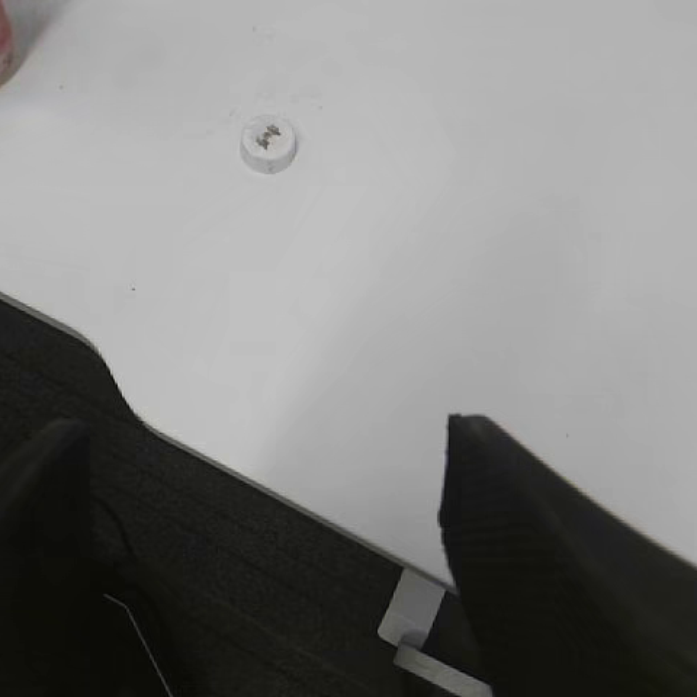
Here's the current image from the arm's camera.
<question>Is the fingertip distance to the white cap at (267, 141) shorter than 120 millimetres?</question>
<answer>No.</answer>
